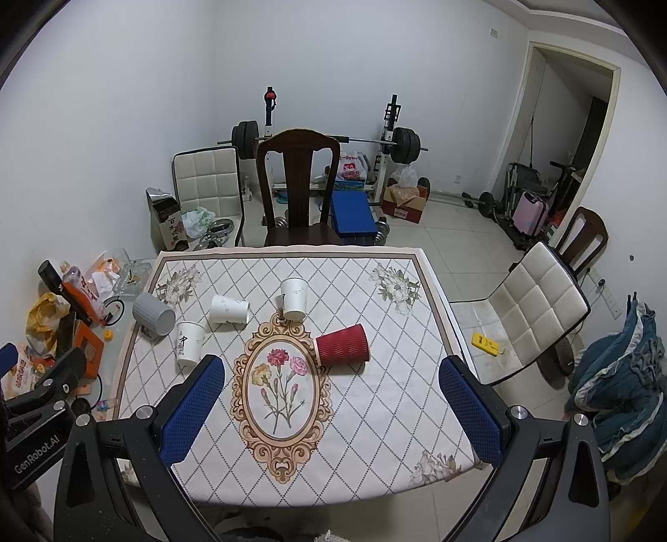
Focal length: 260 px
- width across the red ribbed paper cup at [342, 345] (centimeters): 7.4
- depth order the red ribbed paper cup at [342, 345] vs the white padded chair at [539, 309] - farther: white padded chair
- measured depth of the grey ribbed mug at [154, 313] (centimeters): 51.2
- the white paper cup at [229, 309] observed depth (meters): 0.568
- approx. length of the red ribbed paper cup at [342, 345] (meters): 0.104
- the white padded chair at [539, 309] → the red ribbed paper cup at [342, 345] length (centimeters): 89.7
